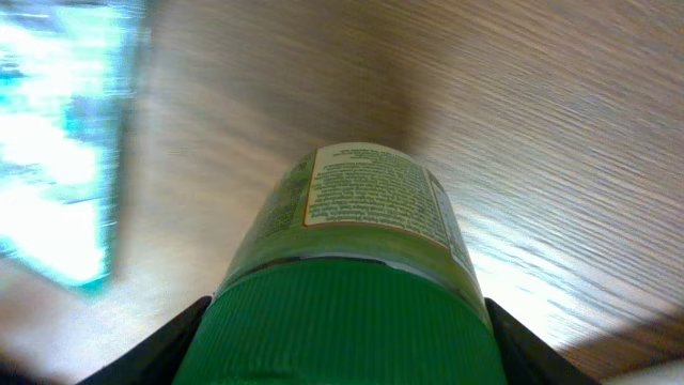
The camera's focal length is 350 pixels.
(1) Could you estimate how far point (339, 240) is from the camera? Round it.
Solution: Looks like 7 cm.
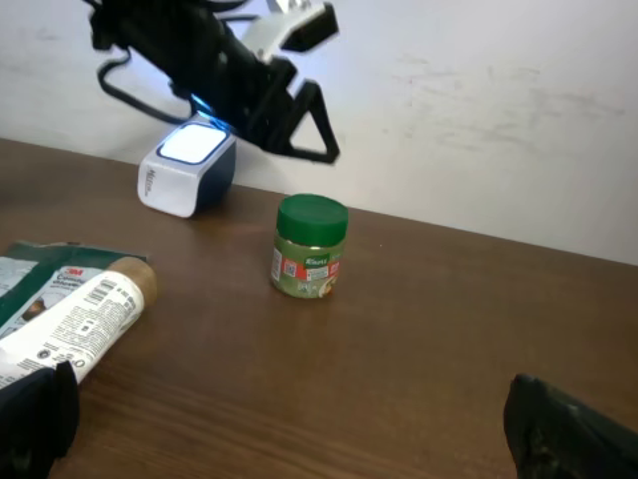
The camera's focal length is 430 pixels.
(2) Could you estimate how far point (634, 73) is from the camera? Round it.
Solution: Looks like 51 cm.
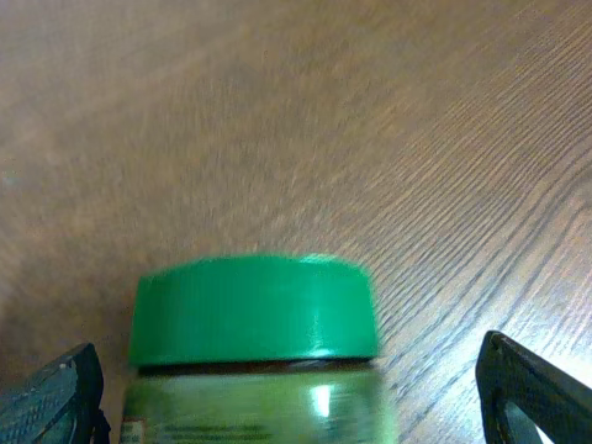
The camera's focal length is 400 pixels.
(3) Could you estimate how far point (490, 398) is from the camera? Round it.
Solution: Looks like 10 cm.
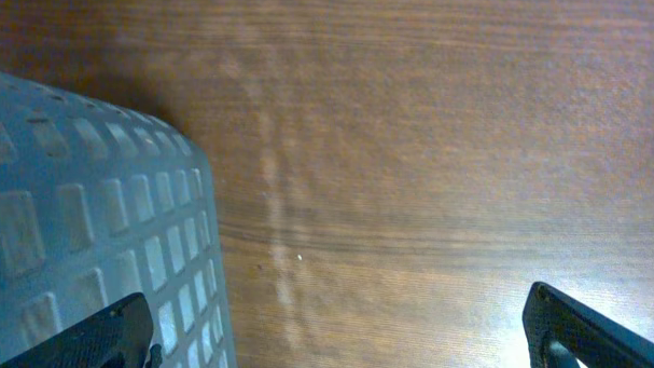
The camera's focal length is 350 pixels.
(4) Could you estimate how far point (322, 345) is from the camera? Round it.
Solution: Looks like 31 cm.
